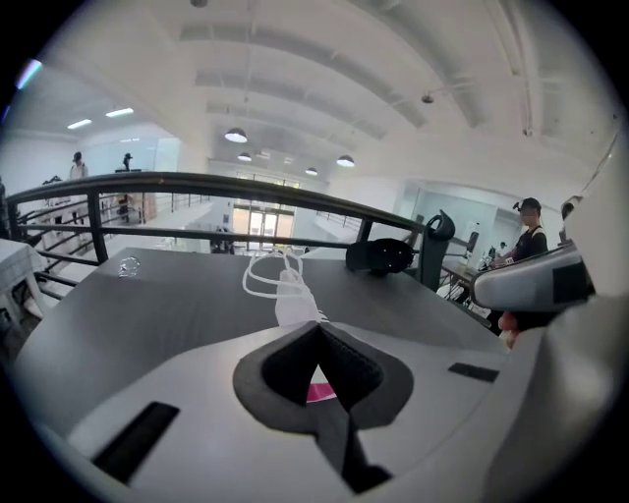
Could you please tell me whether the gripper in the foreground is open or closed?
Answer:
It looks partly open, with a gap between its dark padded fingers.
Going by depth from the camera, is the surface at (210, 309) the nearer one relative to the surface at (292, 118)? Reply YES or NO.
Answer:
YES
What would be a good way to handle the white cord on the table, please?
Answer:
Lift it gently, avoiding snags.
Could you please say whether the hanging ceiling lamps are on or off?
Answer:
They appear to be on.
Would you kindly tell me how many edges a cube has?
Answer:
Twelve edges.
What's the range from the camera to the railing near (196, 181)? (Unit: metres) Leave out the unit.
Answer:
0.43
